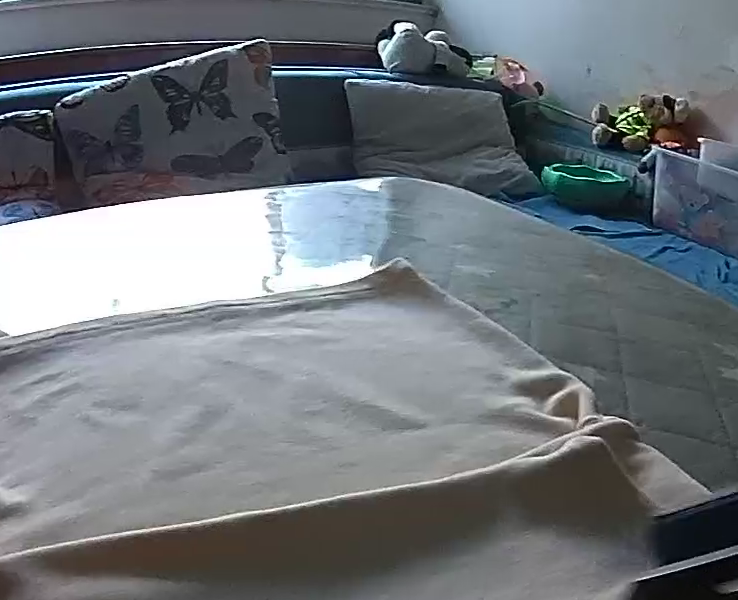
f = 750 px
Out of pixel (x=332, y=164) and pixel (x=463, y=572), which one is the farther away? pixel (x=332, y=164)
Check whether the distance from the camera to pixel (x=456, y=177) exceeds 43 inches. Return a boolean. True
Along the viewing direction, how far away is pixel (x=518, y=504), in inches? 9.2
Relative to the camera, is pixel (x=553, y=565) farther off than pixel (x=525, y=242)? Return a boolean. False
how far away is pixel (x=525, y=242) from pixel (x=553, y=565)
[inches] 16.8
